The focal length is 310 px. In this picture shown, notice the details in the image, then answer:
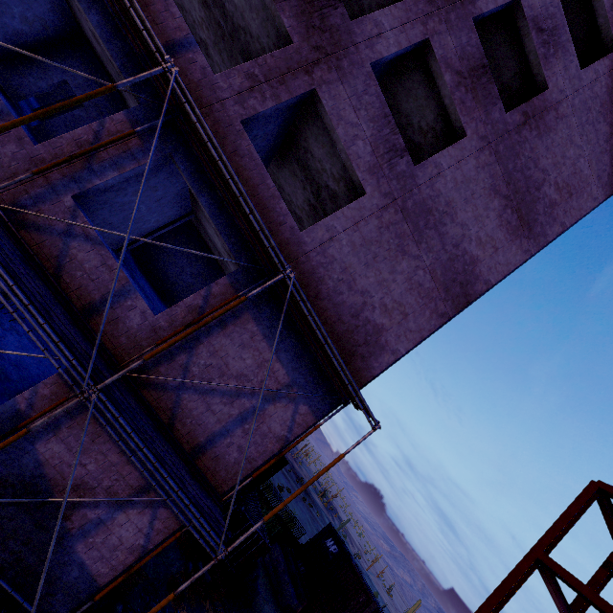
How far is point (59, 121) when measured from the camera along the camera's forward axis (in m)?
12.6

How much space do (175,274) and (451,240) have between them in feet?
48.8

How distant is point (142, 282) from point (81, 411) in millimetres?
9376

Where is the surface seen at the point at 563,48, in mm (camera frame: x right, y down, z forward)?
(8745, -8777, 10422)

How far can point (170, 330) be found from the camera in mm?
7016

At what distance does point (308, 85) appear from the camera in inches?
304

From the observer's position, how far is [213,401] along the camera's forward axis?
24.3 ft

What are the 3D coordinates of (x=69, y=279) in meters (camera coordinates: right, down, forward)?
(-4.91, -0.57, 6.35)

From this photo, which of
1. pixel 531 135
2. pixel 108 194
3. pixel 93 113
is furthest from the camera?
pixel 93 113

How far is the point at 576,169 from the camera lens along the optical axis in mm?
10945

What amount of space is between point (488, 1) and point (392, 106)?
3655mm

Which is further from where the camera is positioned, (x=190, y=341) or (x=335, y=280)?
(x=335, y=280)

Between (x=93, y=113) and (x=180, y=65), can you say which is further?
(x=93, y=113)

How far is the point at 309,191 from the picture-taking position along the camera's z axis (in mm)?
12156

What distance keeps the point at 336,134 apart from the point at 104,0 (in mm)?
5406

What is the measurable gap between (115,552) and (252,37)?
14.6 metres

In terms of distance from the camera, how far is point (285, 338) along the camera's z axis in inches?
311

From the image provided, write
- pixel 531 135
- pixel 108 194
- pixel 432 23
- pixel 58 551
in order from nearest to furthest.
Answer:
pixel 58 551
pixel 108 194
pixel 432 23
pixel 531 135

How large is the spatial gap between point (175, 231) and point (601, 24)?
20.5 meters

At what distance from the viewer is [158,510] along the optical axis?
7.15 m

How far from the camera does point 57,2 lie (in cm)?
1108

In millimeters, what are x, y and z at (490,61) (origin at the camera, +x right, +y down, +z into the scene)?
(7031, -9332, 11688)

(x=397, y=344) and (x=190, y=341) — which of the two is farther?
(x=397, y=344)
